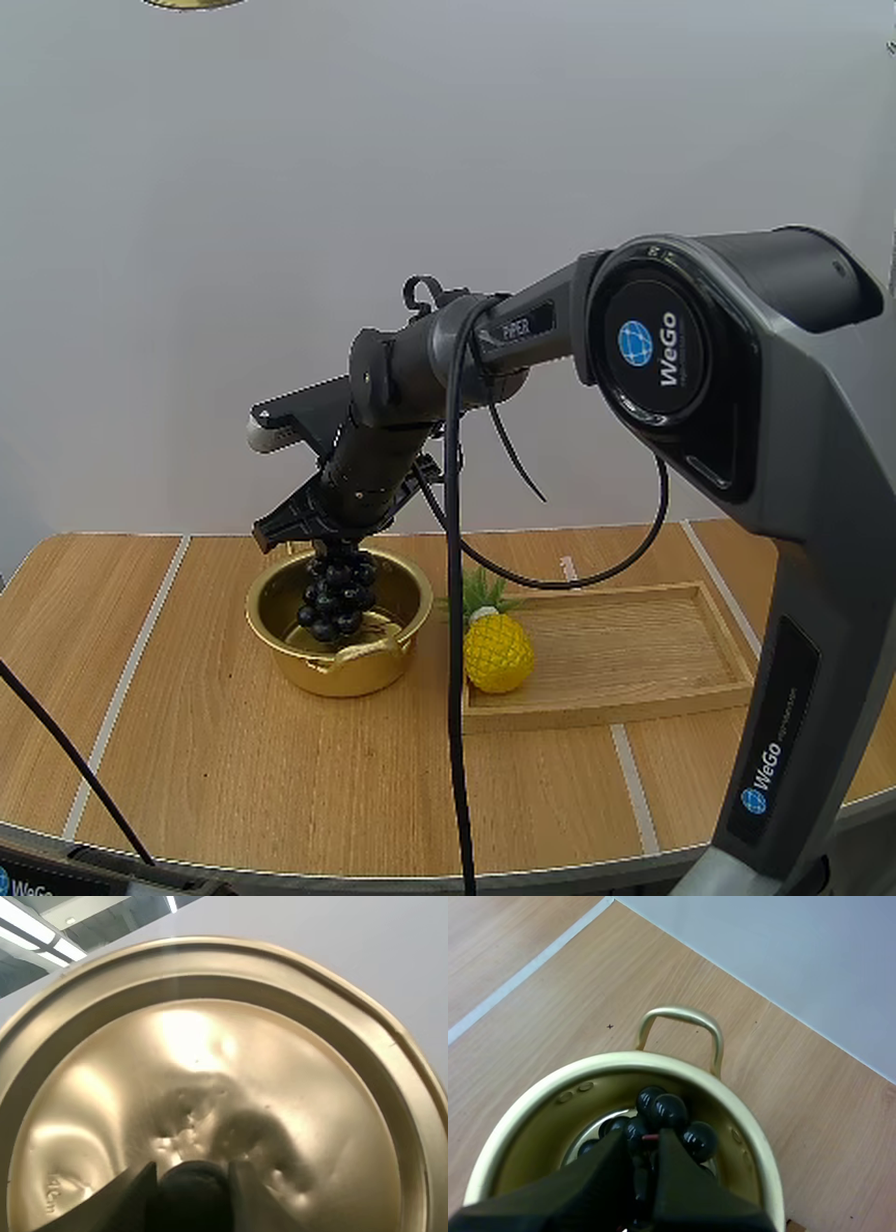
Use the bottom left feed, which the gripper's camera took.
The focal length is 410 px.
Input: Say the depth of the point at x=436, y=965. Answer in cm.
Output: 38.6 centimetres
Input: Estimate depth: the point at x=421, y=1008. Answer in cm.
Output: 37.7 centimetres
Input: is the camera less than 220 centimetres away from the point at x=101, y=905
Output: yes
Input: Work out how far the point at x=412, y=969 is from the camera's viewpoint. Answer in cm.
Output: 38.8 centimetres
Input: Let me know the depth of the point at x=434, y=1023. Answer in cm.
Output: 37.2 centimetres
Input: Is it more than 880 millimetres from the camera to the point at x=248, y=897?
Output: no
